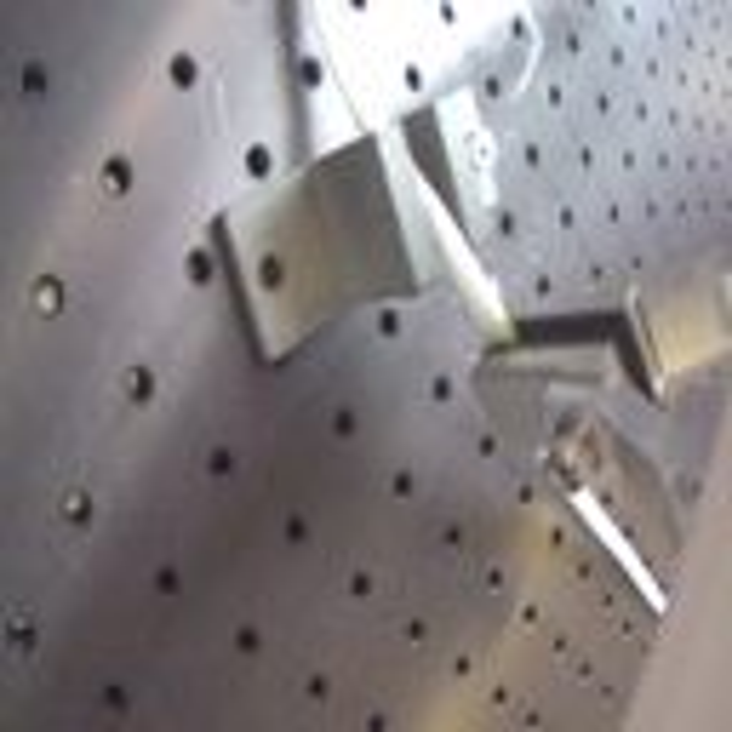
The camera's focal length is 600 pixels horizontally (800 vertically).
<question>What's the camera depth reading for the fixture near <328, 243> in centimetres? If it isn't there, say missing.</question>
<answer>Roughly 15.1 centimetres.</answer>
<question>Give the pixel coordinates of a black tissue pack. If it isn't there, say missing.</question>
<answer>missing</answer>
<question>Estimate depth: point <448, 220>. In centimetres, please.</question>
<answer>Roughly 14.3 centimetres.</answer>
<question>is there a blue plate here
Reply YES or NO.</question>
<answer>NO.</answer>
<question>Point <77, 528> from point <214, 706>, distance in centimetres?</question>
<answer>Roughly 4.9 centimetres.</answer>
